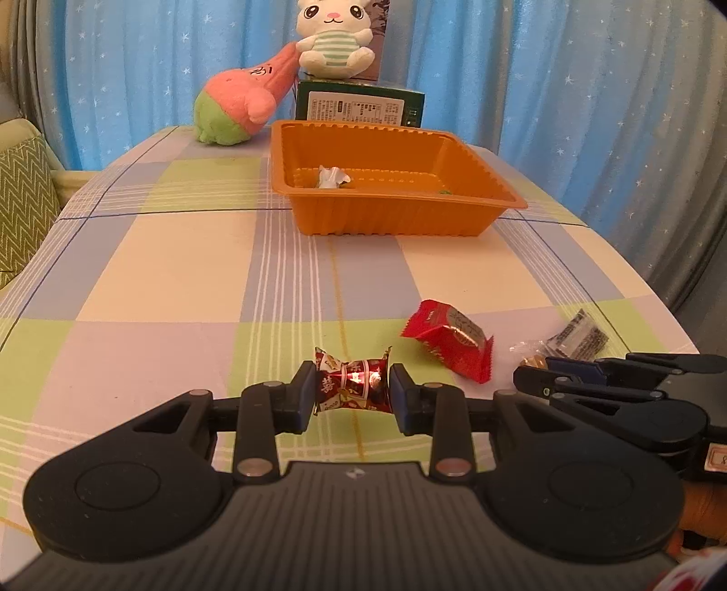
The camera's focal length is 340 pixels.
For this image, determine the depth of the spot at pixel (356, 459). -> 17.2 cm.
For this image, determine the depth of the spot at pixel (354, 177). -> 44.6 cm.
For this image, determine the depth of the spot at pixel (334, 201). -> 29.9 cm.
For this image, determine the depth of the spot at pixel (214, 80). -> 47.8 cm.
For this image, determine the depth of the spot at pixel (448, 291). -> 29.9 cm.
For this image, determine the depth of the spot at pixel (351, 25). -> 42.1 cm.
